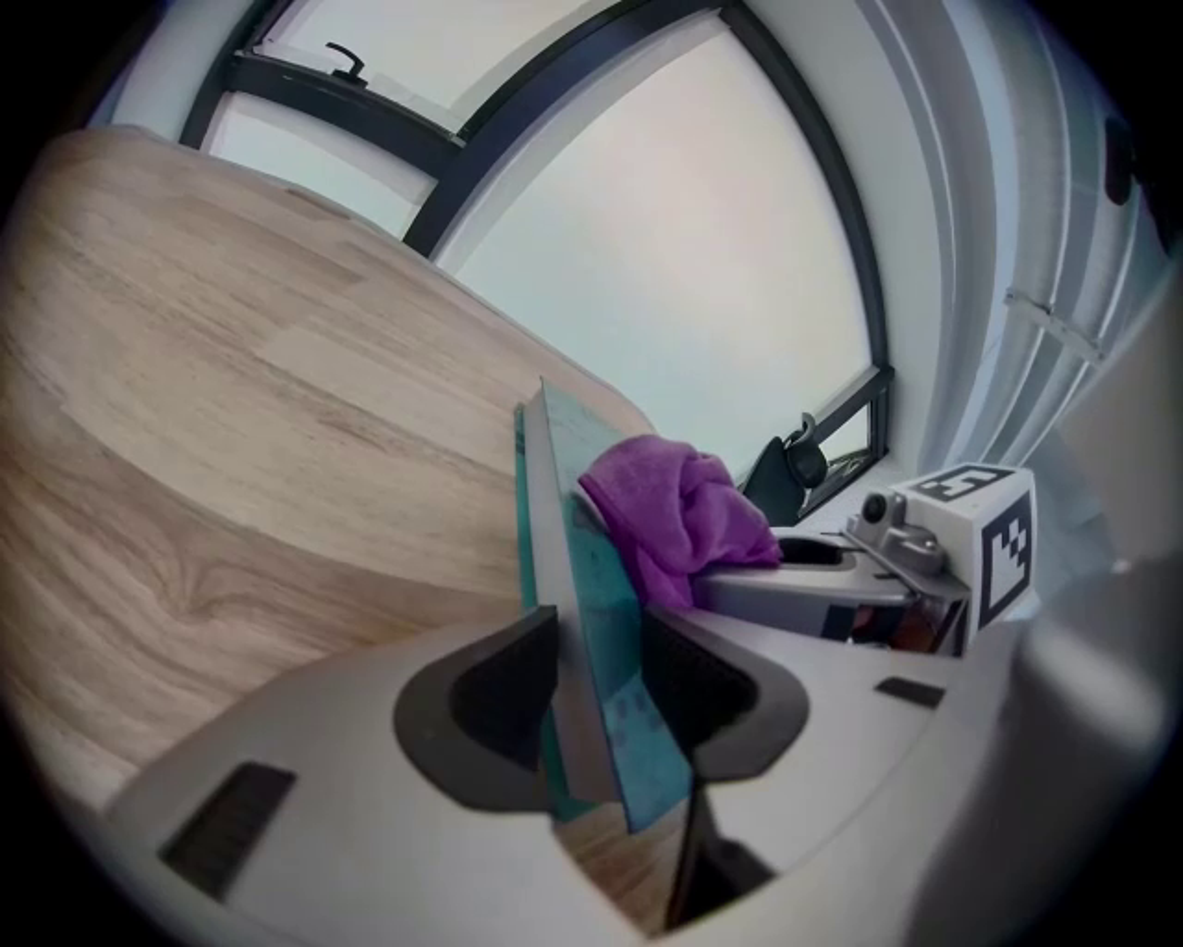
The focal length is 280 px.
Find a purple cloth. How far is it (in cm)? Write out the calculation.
Location: (675, 515)
Edge pixels: (639, 436), (705, 565)
Size in the image = √((705 − 639)² + (565 − 436)²) = 145 px
Physical size ≈ 6.3 cm
Distance = focal length × physical size / size in the image = 280 × 6.3 / 145 = 12.2 cm
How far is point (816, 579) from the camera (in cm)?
9.5
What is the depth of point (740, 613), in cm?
10.4
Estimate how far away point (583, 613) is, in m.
0.11
